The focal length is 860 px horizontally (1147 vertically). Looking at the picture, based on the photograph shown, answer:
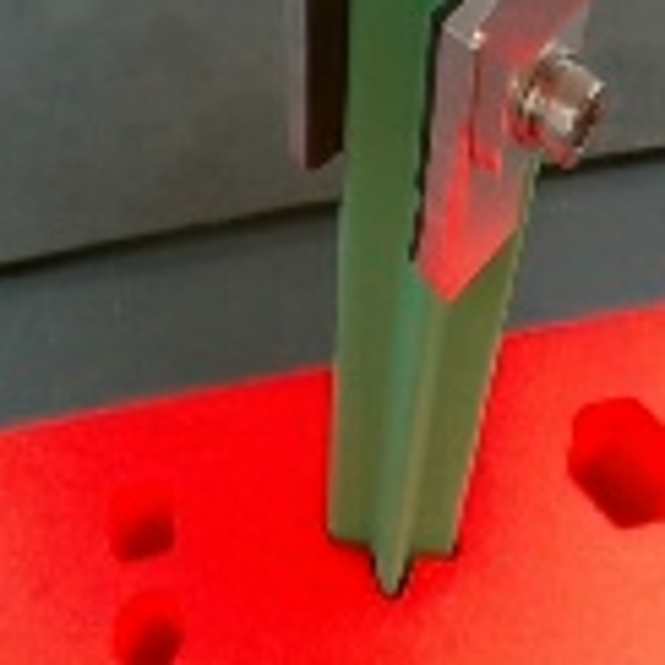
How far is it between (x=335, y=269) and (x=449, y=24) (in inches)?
9.19

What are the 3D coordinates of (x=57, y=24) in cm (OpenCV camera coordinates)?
(-10.8, -9.0, 33.6)

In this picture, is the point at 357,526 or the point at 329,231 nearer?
the point at 357,526

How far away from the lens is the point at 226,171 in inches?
14.02

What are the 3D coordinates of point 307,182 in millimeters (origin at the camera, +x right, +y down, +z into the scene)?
(-10, -47, 363)

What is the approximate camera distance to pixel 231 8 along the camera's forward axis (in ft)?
1.140

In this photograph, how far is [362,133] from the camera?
14.7 cm

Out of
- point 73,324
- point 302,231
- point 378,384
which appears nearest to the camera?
point 378,384

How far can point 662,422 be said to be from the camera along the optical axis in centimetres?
25.8

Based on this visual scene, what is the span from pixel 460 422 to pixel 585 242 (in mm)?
200

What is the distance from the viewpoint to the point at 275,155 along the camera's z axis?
1.178ft

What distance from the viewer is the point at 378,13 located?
0.433 feet

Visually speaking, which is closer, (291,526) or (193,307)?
(291,526)

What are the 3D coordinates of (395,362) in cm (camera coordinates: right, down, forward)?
(1.3, 0.5, 17.8)

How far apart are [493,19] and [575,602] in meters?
0.147

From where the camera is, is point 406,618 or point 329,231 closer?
point 406,618

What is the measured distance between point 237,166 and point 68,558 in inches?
6.41

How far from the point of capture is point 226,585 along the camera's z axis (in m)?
0.227

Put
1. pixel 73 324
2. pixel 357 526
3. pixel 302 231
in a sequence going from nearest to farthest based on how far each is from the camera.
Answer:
pixel 357 526, pixel 73 324, pixel 302 231

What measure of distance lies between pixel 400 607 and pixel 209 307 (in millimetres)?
147

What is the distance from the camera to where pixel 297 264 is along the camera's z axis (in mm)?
354

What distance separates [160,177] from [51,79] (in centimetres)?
5.0

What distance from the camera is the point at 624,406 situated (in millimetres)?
263
